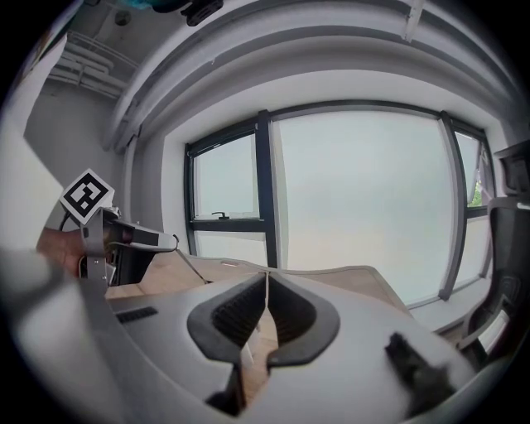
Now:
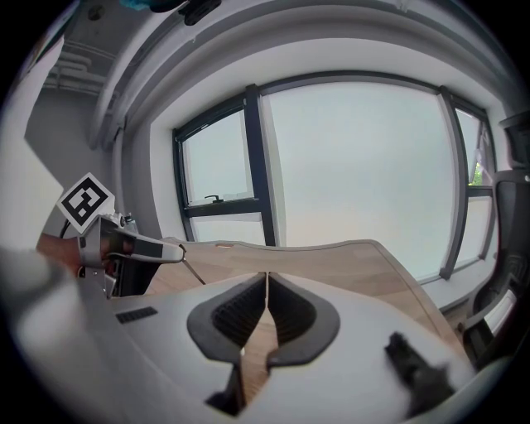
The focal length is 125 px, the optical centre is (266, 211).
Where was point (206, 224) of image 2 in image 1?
[211, 239]
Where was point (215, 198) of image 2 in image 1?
[222, 215]
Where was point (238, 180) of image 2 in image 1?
[246, 200]
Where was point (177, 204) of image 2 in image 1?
[184, 216]
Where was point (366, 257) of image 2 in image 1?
[362, 283]
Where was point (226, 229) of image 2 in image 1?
[229, 246]
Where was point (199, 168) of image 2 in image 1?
[209, 184]
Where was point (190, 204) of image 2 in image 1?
[197, 217]
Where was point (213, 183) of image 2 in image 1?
[221, 201]
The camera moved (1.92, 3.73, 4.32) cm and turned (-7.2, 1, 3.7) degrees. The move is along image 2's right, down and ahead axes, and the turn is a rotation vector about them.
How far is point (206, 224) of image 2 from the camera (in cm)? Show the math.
Same point in image 1: (211, 239)
Lens distortion: small
Corrected for the turn = (211, 239) rotated by (7.2, -1, -3.7) degrees = (211, 227)
Shift in x = 211 − 206 = 5 px, too small to triangulate
Depth by eye ≈ 114.2 cm
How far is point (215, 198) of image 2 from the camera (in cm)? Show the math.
Same point in image 1: (222, 215)
Lens distortion: small
Corrected for the turn = (222, 215) rotated by (7.2, -1, -3.7) degrees = (219, 202)
Shift in x = 219 − 215 = 4 px, too small to triangulate
Depth by eye ≈ 104.8 cm
